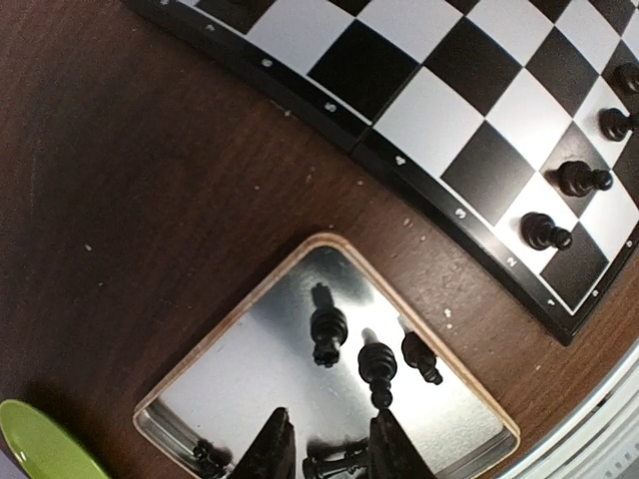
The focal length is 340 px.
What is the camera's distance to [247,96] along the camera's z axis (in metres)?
0.135

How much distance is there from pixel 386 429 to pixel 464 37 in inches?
5.55

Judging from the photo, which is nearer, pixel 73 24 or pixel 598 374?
pixel 73 24

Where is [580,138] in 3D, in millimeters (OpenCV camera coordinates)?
(110, -48, 113)

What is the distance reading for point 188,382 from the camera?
167 millimetres

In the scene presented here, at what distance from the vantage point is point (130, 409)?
0.581ft

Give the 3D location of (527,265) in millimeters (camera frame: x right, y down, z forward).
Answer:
(86, 7, 127)

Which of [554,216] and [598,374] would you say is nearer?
[554,216]

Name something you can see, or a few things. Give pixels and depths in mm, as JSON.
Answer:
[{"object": "tray", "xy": [251, 370], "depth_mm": 162}]

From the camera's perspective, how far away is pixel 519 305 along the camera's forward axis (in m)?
0.148

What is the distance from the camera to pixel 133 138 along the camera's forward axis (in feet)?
0.465

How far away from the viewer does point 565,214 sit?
121 mm

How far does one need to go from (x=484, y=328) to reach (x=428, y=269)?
0.044m

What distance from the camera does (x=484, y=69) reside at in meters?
0.112

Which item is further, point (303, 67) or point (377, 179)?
point (377, 179)

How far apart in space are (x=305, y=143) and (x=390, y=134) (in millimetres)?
38

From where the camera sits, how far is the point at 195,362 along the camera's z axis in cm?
16.3

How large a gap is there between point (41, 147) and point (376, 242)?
0.202 m
